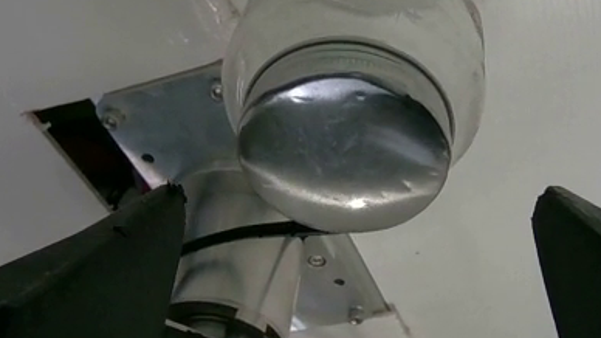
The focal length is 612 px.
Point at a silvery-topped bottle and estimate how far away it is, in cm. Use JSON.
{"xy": [350, 119], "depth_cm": 13.8}
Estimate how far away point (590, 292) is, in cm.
11.3
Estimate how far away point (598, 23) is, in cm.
25.9
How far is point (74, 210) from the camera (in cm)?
35.2
